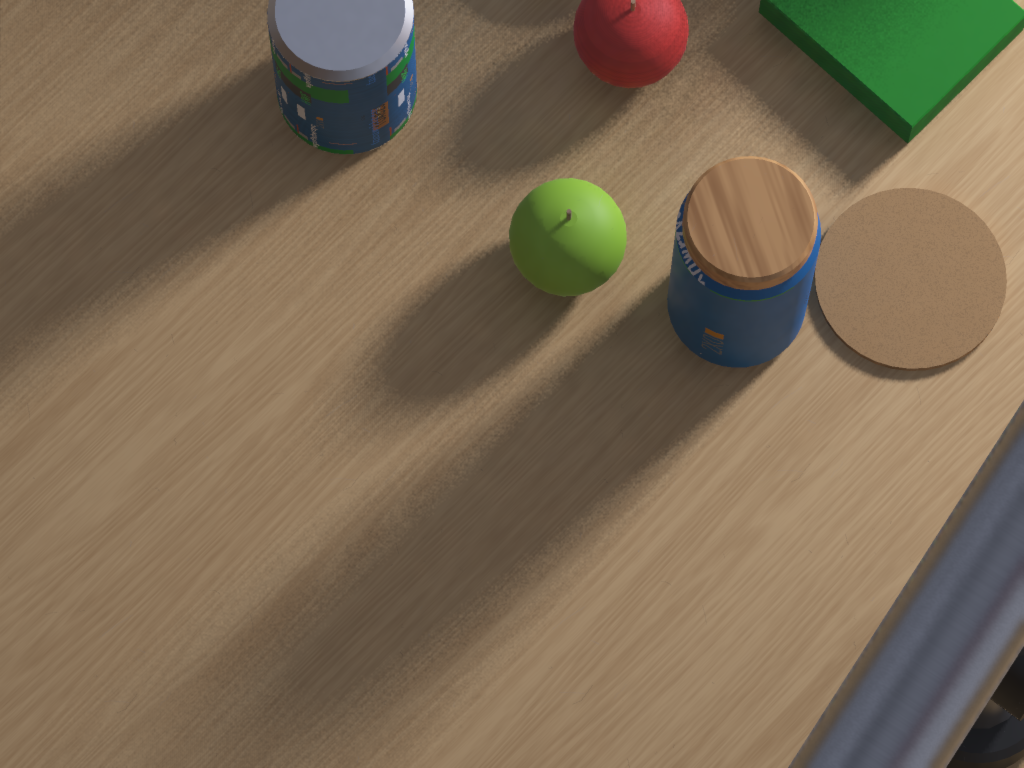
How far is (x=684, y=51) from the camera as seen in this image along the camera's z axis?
219.4cm

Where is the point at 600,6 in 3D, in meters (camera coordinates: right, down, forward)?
(0.046, -0.196, 2.172)

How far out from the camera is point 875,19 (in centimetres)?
220.1

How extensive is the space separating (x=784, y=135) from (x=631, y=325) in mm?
134

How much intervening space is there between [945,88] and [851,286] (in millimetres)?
116

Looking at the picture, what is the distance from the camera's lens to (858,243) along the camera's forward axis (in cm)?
218.3

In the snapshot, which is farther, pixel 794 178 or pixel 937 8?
pixel 937 8

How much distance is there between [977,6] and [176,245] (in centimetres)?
44.0

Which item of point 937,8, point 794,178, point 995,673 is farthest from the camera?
point 937,8

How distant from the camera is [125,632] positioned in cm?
212.0

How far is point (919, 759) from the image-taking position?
1.435 metres

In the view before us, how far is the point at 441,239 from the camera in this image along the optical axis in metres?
2.187

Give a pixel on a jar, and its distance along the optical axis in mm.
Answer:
(743, 261), 2044 mm

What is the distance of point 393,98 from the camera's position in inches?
84.66

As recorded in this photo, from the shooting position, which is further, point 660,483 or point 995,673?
point 660,483

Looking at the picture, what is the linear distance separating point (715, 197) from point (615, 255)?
10.3cm

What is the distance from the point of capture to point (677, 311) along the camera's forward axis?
2136mm

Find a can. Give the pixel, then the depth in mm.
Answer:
[344, 70], 2098 mm

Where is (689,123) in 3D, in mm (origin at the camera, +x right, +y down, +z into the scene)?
(94, -138, 2208)
